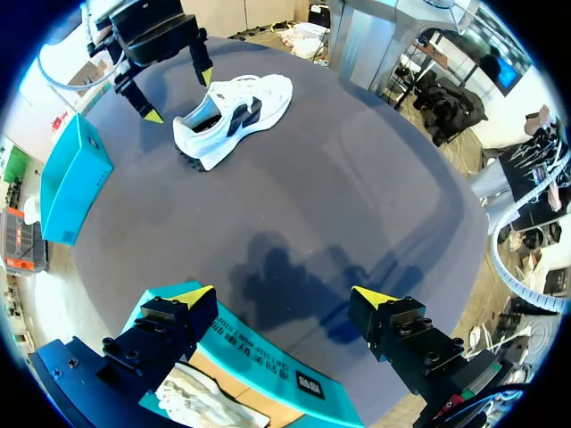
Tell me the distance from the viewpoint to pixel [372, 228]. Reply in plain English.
Pixel [372, 228] is at a depth of 33.2 cm.

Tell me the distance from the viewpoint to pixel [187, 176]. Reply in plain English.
Pixel [187, 176] is at a depth of 34.7 cm.

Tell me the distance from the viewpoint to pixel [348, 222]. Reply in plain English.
Pixel [348, 222] is at a depth of 33.4 cm.

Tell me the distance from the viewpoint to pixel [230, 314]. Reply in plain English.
Pixel [230, 314] is at a depth of 28.4 cm.

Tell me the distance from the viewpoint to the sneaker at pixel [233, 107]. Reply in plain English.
The sneaker at pixel [233, 107] is at a depth of 27.7 cm.

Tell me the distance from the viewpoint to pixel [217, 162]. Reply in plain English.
Pixel [217, 162] is at a depth of 34.8 cm.

